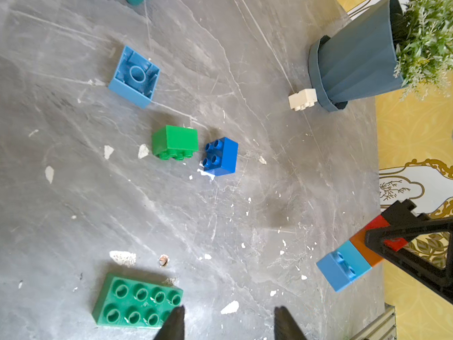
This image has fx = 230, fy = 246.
The Euclidean distance from the gripper fingertips to the blue brick at pixel <135, 79> is 0.191 metres.
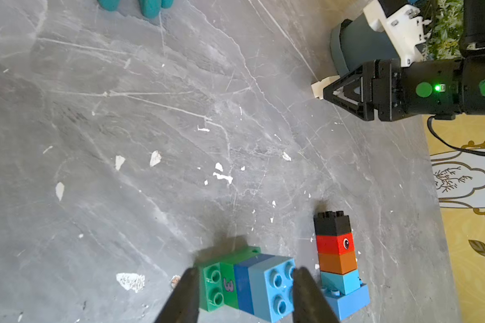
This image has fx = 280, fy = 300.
The Euclidean distance from the gripper fingertips to the light blue brick at pixel <345, 282> is 0.268 metres.
